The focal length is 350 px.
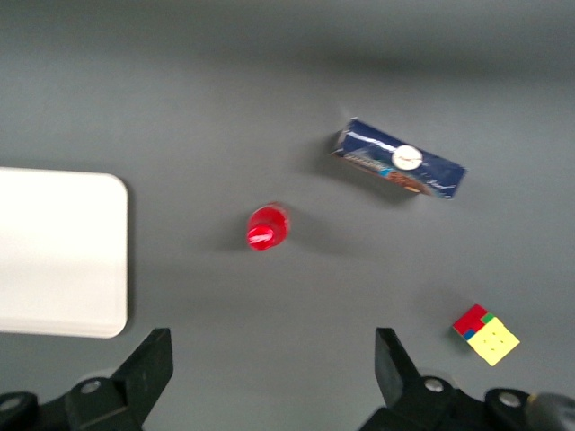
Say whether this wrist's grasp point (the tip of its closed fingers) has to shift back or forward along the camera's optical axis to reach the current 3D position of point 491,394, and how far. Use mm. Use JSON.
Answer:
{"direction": "back", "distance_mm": 63}

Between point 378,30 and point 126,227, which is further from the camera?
point 126,227

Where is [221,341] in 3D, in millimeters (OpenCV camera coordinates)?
(-118, 211, 579)

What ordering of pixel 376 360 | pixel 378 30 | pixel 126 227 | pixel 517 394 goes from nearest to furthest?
1. pixel 517 394
2. pixel 376 360
3. pixel 378 30
4. pixel 126 227

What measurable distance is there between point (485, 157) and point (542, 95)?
0.125 metres

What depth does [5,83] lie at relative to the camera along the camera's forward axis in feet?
1.751

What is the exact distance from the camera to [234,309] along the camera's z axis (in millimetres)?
572

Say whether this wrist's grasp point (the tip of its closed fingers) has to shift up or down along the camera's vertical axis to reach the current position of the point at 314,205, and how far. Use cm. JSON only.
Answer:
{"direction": "up", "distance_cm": 7.0}

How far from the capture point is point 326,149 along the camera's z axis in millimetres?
541

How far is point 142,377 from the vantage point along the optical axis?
0.381 feet

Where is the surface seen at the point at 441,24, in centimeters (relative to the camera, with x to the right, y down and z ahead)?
(22.6, -28.9, 51.8)

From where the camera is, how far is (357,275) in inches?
22.19

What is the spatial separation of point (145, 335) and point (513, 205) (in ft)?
2.096

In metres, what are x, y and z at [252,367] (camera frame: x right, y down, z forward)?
(-0.067, 0.257, 0.584)

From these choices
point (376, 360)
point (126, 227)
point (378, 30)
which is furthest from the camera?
point (126, 227)

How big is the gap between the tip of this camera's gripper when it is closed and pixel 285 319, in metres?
0.435

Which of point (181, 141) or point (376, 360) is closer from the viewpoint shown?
point (376, 360)

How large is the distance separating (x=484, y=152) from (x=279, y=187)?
1.070ft

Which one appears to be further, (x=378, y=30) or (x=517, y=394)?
(x=378, y=30)

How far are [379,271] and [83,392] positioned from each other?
0.510 m

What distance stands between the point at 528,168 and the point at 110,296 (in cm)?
70.7

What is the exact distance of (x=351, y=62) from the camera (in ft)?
1.724

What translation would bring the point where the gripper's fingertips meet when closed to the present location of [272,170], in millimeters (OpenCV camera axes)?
(-20, -125, 391)

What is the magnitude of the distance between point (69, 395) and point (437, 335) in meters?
0.587

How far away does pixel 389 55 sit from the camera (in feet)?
1.719

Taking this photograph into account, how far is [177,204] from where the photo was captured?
553 mm

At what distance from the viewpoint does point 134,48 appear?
52.6 cm
